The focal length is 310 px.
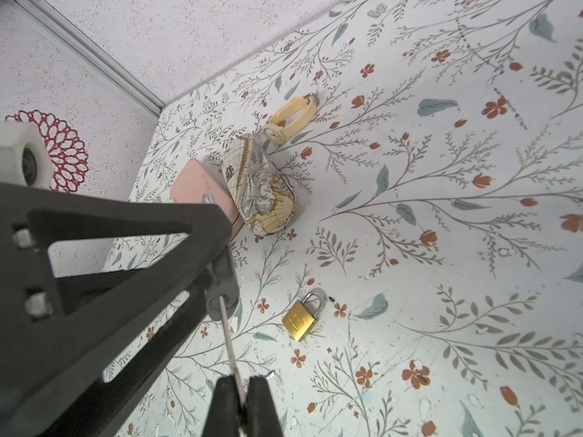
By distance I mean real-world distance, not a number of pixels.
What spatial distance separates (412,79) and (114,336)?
341 millimetres

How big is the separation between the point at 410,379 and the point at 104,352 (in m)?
0.211

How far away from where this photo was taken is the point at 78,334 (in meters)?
0.065

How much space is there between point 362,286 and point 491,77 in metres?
0.194

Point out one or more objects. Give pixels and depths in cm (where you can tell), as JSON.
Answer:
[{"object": "desk", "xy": [472, 286], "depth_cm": 22.9}, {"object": "key", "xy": [228, 338]}, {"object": "keyway", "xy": [299, 321], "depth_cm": 27.3}]

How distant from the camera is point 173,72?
660mm

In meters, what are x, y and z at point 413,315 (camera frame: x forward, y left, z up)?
(0.240, -0.086, -0.066)

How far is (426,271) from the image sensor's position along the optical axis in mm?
248

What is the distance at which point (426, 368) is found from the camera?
0.223 m

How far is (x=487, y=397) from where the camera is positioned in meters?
0.202

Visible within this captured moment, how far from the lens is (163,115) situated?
0.679m

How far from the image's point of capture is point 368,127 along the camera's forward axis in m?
0.332

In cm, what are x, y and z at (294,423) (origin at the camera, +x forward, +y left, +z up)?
(25.2, -0.1, -15.7)

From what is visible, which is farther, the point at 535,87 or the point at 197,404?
the point at 197,404

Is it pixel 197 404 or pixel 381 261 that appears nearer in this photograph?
pixel 381 261

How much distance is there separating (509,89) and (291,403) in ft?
0.967

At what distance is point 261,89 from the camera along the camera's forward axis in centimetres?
48.0
